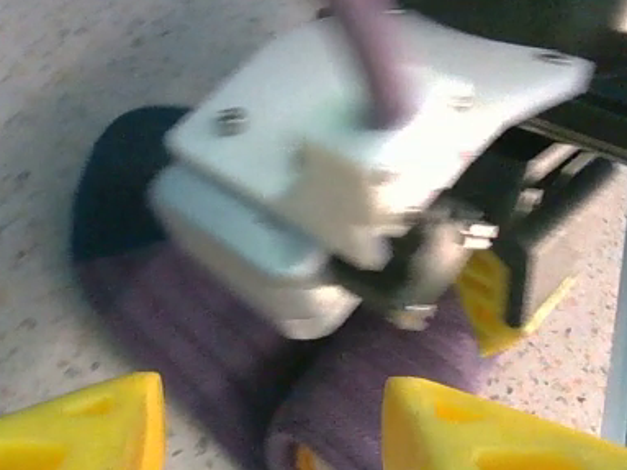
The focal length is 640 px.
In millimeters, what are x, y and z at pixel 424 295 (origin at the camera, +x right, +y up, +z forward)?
(18, -10, 110)

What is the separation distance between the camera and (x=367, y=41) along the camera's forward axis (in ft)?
0.25

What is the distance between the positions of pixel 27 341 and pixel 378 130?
126 millimetres

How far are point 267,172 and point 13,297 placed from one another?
10.1cm

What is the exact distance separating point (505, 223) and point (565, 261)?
0.126 feet

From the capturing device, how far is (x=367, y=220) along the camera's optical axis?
94 millimetres

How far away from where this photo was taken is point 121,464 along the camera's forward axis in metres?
0.07

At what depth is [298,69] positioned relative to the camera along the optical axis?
0.418 feet

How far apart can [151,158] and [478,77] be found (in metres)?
0.11

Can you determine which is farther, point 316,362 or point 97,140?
point 97,140

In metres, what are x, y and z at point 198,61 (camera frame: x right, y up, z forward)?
(-0.044, 0.066, 0.235)

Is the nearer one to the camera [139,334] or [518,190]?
[518,190]

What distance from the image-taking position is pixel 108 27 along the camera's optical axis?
222mm

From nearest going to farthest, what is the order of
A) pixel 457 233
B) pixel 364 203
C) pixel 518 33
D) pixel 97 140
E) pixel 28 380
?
pixel 364 203 < pixel 457 233 < pixel 518 33 < pixel 28 380 < pixel 97 140

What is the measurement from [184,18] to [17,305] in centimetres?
12.8

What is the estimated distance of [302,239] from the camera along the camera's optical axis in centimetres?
10.8

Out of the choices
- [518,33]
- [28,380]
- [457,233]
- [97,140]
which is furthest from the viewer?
[97,140]

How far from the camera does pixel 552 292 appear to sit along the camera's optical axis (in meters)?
0.19

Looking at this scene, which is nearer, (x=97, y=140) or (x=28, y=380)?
(x=28, y=380)

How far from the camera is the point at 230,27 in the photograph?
0.25 metres

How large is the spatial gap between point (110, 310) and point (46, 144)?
0.193 feet

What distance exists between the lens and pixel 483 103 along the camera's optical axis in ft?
0.38

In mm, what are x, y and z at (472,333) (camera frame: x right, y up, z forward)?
(45, -28, 188)
